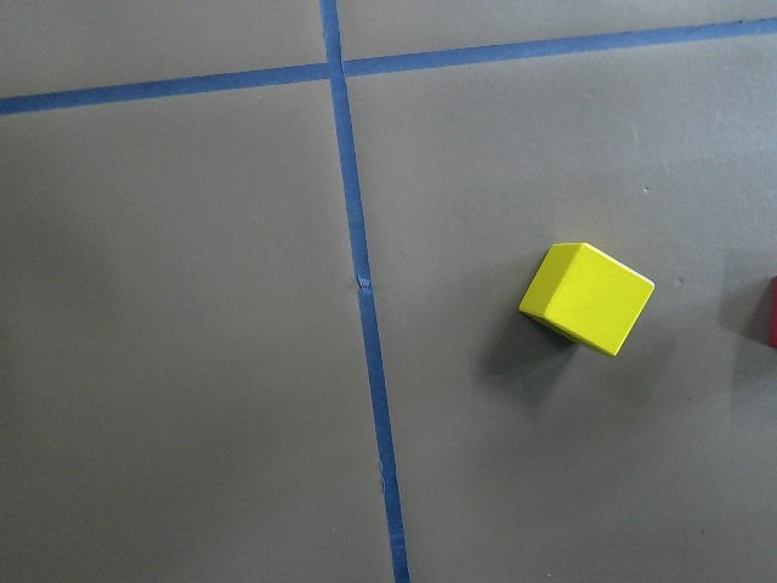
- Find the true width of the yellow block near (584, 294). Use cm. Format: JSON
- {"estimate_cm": 6.2}
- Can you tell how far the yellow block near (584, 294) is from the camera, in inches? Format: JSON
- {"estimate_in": 12.4}
